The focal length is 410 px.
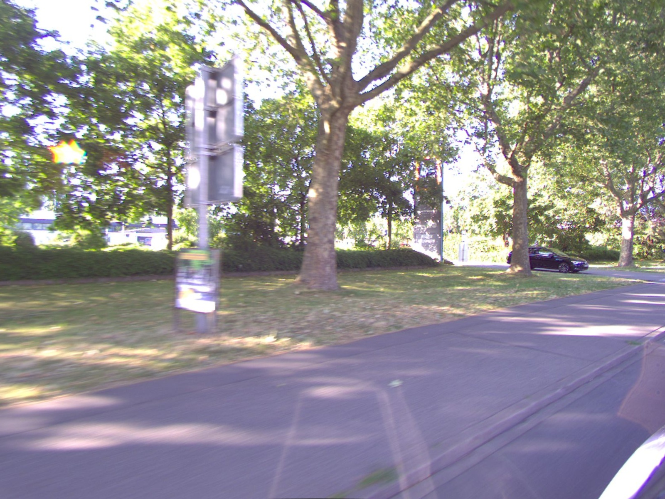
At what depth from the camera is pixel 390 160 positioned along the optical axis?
2437 centimetres

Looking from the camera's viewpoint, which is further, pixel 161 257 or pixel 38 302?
pixel 161 257

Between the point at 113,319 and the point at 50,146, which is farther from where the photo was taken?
the point at 50,146

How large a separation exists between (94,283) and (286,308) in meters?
8.16

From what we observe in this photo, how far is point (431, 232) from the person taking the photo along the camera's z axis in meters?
29.2

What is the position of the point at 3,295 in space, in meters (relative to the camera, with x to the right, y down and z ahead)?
(-7.99, 1.07, 9.76)

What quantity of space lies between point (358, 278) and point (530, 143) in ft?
28.9

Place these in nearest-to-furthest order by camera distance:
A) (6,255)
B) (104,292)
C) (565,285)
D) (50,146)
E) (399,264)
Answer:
(104,292), (6,255), (565,285), (50,146), (399,264)

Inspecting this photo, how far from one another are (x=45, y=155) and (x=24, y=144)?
0.83m

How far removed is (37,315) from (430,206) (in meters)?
22.0

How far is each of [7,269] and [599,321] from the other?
1557cm

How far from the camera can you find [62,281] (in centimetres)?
1301

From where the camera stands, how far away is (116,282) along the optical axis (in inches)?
527

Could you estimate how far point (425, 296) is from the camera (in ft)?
36.4

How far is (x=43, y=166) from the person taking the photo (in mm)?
14569

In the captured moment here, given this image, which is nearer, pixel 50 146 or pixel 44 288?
pixel 44 288

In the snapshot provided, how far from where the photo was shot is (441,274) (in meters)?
19.7

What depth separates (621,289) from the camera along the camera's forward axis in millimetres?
14357

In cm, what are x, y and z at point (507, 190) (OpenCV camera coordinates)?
(1534, -500, 3666)

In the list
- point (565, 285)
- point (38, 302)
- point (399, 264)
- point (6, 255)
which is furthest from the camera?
point (399, 264)

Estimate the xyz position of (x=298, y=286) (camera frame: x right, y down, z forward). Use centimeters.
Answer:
(-89, 93, 1086)

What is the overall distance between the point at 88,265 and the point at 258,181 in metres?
9.46

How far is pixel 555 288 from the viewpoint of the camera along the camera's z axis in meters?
14.0
